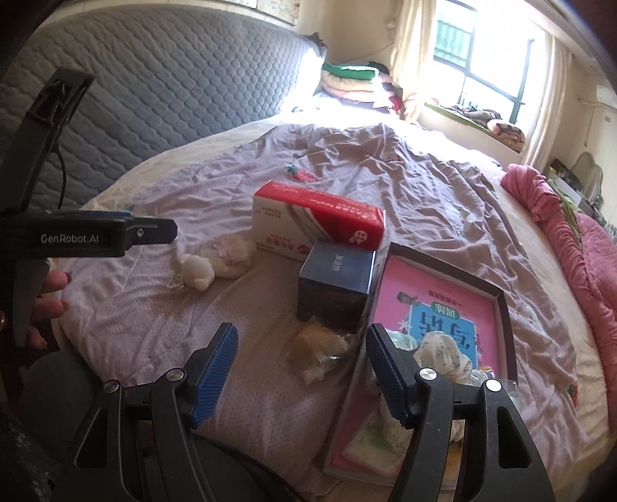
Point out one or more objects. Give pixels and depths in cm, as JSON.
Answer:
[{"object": "plush", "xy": [204, 266], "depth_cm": 26.1}, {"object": "shallow tray", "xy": [443, 266], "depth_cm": 31.8}, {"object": "floral scrunchie", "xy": [443, 351], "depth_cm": 15.4}, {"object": "dark blue box", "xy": [335, 278], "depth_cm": 23.9}]

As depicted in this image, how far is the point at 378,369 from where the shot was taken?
0.305 feet

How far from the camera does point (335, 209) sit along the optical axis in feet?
0.97

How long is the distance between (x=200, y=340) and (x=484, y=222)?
66.7 centimetres

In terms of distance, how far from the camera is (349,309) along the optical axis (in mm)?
243

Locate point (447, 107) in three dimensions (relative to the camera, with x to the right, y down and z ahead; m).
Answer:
(1.863, -2.036, 2.169)

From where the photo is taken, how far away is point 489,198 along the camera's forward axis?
550 mm

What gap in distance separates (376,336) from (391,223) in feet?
1.23

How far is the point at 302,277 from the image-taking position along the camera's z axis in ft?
0.78

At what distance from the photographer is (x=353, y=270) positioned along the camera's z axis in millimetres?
249

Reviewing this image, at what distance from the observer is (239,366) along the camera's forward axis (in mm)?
221

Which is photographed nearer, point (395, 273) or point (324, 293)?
point (324, 293)

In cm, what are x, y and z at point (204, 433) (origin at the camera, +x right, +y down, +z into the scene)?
(-9.9, 16.7, 17.8)

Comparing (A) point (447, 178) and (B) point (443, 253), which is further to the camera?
(A) point (447, 178)

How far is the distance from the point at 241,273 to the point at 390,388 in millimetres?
252

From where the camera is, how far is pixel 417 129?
1.28 metres

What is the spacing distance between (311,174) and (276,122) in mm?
522

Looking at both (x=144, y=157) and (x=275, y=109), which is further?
(x=275, y=109)
